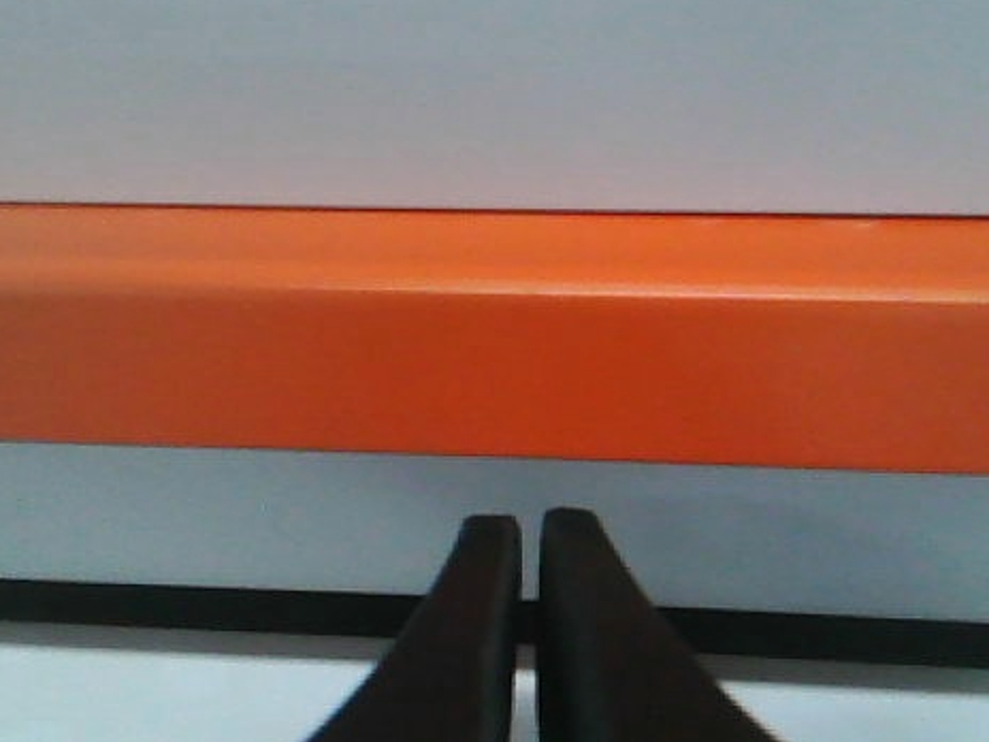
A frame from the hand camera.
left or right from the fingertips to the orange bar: Right.
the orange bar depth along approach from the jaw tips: 0.4 inches.
